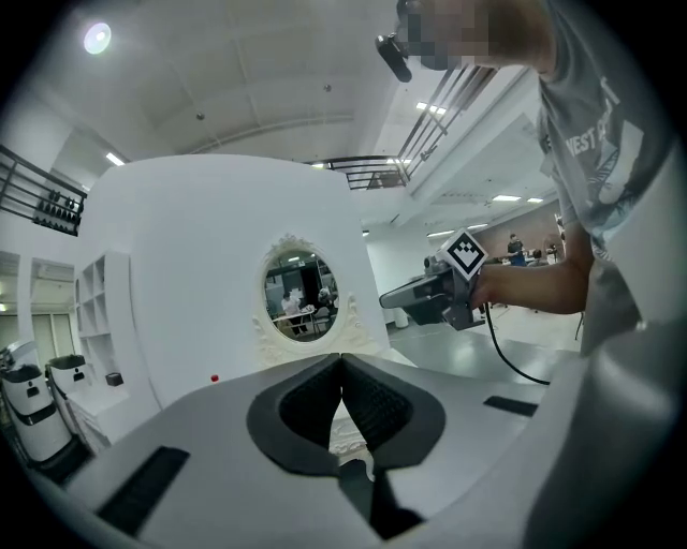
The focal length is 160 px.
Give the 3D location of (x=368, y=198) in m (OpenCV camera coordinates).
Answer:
(0.478, -1.372, 2.771)

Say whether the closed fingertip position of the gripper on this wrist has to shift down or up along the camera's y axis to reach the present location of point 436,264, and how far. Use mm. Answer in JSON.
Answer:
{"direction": "up", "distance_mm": 71}

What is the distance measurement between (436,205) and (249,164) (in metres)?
3.424

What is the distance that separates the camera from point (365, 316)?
3.157 ft

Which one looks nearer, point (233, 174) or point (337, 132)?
point (233, 174)

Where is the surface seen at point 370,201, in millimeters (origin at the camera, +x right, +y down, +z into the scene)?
(525, -1354, 2821)

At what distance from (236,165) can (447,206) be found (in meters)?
3.854

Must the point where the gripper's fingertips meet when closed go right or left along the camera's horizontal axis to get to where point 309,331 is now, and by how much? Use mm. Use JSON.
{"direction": "left", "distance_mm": 209}

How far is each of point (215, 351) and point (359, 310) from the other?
0.966 meters

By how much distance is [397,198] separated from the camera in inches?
111.79

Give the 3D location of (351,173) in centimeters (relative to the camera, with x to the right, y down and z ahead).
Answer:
(17.2, -191.2, 276.8)

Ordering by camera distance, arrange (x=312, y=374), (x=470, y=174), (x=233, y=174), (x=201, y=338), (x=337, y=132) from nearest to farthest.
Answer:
(x=312, y=374), (x=201, y=338), (x=233, y=174), (x=470, y=174), (x=337, y=132)

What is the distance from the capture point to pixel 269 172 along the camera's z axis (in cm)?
99.6

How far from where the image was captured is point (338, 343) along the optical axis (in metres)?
0.912

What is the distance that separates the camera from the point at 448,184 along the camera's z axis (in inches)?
87.65

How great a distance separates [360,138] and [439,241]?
146.59 inches

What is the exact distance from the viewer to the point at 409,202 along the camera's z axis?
2.888 m

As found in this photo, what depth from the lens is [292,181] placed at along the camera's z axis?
3.296ft

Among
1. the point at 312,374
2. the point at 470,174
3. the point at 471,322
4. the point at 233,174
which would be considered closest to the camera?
the point at 312,374

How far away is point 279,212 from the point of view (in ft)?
3.132

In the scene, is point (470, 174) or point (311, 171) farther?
point (470, 174)

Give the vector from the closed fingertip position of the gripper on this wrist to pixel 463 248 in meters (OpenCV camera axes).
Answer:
(0.191, -0.096, 0.119)

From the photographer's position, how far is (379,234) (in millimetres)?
3736

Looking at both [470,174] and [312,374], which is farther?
[470,174]

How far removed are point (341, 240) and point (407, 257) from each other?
323.9 centimetres

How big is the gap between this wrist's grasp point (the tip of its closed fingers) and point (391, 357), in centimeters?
87.0

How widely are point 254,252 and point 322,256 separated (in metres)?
0.414
